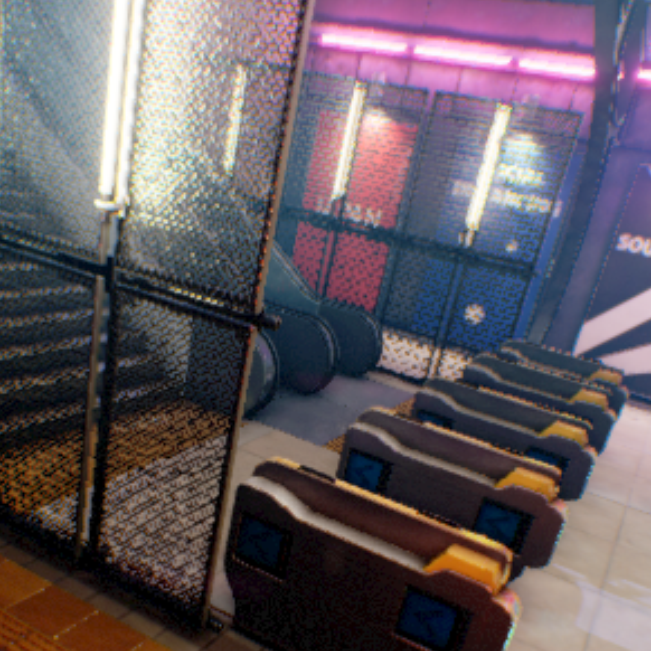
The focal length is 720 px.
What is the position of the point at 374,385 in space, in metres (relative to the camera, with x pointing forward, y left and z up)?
(13.08, -0.87, -1.20)

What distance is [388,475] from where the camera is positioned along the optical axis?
6.79 m

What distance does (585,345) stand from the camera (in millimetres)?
16002

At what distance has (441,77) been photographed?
56.1ft

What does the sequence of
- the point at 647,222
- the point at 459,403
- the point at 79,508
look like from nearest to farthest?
the point at 79,508 < the point at 459,403 < the point at 647,222

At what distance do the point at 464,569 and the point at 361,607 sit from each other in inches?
32.6

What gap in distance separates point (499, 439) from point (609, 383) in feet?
13.2

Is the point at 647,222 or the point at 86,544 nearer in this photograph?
the point at 86,544

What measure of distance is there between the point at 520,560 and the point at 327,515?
2.24m

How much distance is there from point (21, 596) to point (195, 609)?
1.36m

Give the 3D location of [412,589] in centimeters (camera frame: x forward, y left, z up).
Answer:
(463, -59, -181)

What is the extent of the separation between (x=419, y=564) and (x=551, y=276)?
11.2m

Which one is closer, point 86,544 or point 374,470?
point 86,544

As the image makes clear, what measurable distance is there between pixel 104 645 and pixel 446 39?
15.3 meters

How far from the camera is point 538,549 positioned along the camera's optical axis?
6.19m

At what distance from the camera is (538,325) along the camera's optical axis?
1469cm

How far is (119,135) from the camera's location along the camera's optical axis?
4.88 meters

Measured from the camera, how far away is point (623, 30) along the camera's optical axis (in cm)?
1213

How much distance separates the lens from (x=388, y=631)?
4.70 m

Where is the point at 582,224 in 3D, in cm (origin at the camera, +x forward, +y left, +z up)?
(1463, -486, 171)

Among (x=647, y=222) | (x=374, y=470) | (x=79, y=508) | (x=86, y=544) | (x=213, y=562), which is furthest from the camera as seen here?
(x=647, y=222)

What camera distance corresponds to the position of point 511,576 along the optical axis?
6307mm
